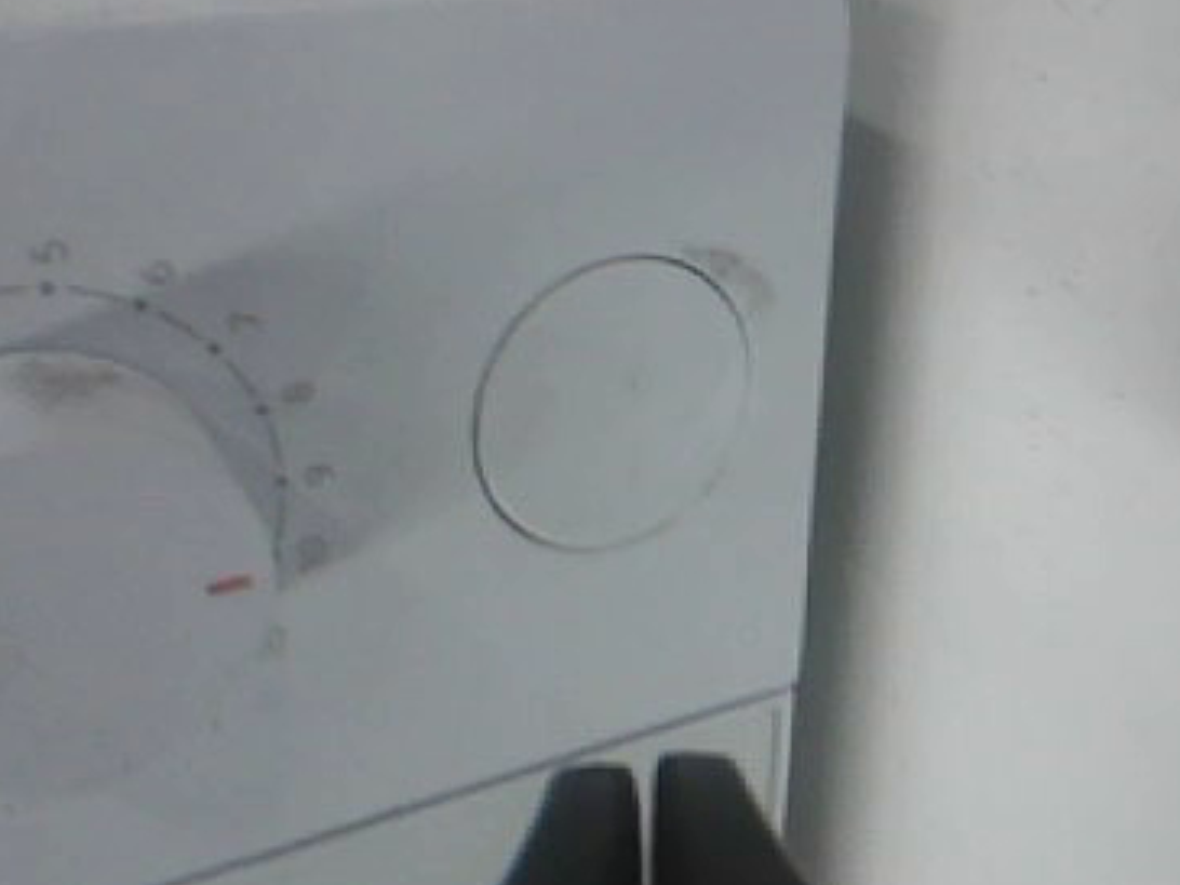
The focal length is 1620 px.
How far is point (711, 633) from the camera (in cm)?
19.9
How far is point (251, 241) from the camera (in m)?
0.149
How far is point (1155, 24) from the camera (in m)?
0.164
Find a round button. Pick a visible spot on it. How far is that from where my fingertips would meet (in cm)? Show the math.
Where the fingertips would meet: pixel (610, 880), depth ≈ 12.0 cm
Round button: pixel (607, 400), depth ≈ 17.6 cm
Ahead = object depth - fingertip depth = 17.6 - 12.0 = 5.6 cm
Right of the fingertips ≈ 0.0 cm
Down from the fingertips ≈ -3.8 cm
Distance = √(ahead² + right² + down²) = √(5.6² + 0.0² + (-3.8)²) = 6.8 cm
